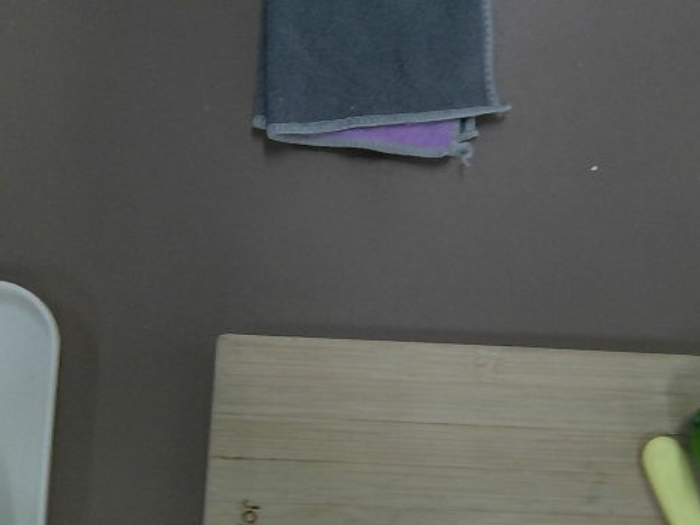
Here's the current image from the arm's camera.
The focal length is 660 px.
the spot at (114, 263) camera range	14.4 in
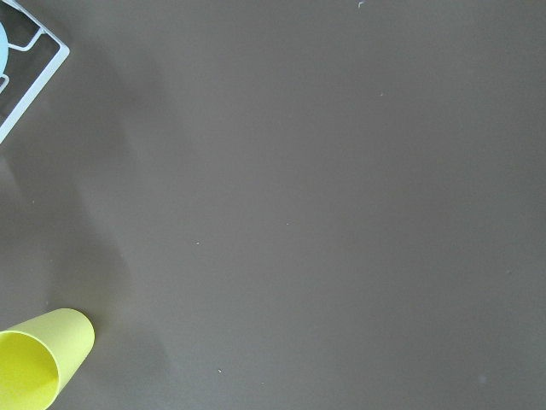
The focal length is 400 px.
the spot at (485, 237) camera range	14.9 in
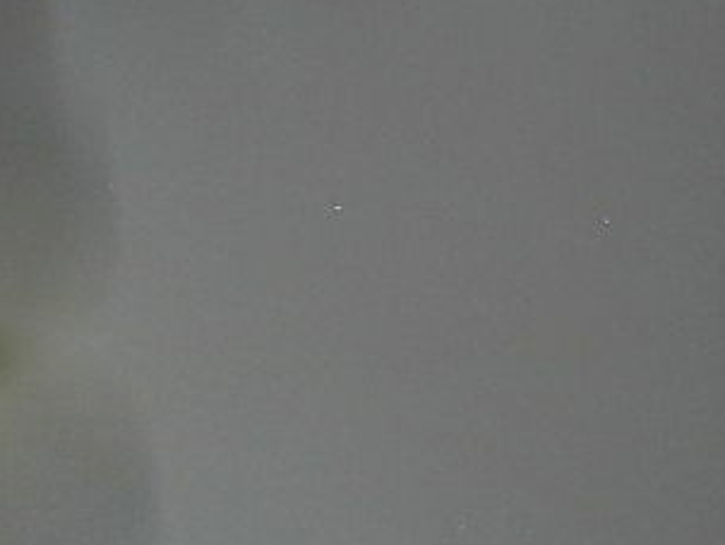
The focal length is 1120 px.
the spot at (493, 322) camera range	14.6 in
